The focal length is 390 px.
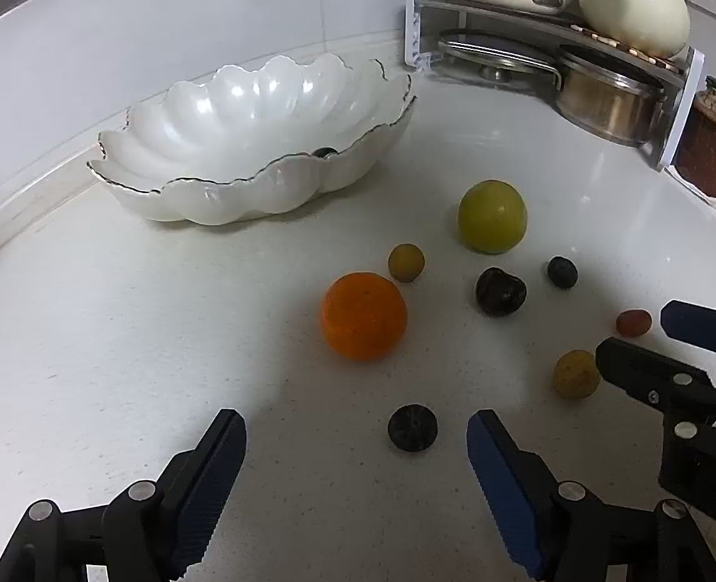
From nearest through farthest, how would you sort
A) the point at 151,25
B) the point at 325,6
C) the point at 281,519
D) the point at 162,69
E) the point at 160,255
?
the point at 281,519, the point at 160,255, the point at 151,25, the point at 162,69, the point at 325,6

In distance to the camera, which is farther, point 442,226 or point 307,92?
point 307,92

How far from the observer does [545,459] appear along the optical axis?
0.157 meters

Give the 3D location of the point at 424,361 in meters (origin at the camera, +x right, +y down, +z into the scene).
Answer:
(0.035, 0.037, 0.199)

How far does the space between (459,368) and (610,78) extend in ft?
1.332

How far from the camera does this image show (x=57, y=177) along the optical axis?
32.6cm

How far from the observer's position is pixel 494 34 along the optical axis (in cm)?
54.6

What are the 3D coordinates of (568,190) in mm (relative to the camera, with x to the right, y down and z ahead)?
(195, -96, 309)

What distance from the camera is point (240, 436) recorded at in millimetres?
103

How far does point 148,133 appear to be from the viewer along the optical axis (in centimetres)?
32.8

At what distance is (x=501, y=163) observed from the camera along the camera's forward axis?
33.4 cm

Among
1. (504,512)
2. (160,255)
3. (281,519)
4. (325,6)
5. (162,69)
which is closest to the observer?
(504,512)

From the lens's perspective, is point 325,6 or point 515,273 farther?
point 325,6

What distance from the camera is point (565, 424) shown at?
0.552 ft

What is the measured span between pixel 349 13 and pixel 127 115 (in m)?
0.351

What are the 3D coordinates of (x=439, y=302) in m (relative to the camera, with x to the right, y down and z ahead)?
(0.049, 0.007, 0.225)

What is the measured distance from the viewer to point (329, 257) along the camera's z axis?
25.4 cm

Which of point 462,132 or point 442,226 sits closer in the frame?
point 442,226

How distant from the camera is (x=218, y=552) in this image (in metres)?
0.134

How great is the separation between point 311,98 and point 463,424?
1.190ft

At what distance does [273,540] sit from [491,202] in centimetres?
22.3

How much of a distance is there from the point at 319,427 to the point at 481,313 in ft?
0.373

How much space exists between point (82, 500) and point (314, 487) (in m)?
0.132
